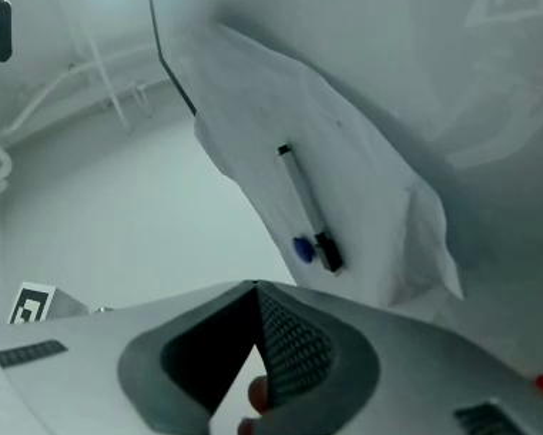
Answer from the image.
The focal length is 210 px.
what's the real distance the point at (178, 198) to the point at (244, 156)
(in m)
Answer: 1.53 m
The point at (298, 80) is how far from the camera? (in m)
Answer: 0.11 m
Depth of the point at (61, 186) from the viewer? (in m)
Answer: 1.40 m
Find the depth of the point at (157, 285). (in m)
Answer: 1.36 m
